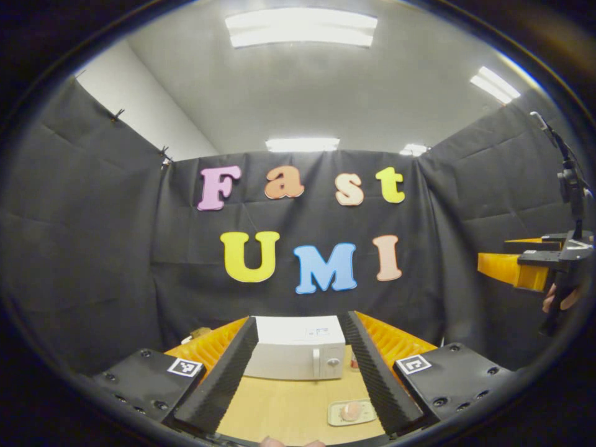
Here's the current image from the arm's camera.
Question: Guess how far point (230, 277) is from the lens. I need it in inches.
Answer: 42.6 in

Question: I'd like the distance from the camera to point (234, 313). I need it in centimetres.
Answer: 101.5 cm

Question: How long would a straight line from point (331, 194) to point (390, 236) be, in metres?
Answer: 0.505 m

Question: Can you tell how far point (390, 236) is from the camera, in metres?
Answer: 1.192 m

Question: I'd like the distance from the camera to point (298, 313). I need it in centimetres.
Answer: 107.7 cm

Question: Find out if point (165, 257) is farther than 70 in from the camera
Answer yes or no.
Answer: no

